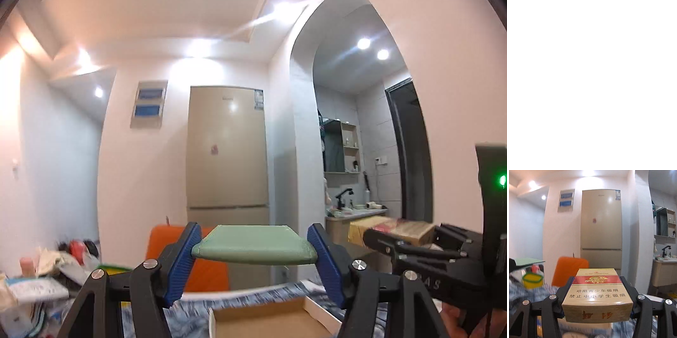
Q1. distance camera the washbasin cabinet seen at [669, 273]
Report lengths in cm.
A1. 115.5cm

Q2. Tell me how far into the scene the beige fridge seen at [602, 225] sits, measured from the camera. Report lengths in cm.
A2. 114.3cm

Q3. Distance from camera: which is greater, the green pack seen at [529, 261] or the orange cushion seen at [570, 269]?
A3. the orange cushion

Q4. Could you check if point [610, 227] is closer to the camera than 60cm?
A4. no

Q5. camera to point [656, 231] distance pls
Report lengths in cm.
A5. 150.4cm

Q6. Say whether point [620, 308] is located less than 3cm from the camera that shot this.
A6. no

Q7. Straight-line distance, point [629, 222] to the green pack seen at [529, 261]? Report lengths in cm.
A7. 173.4cm

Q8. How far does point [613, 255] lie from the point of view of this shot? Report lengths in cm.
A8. 116.6cm

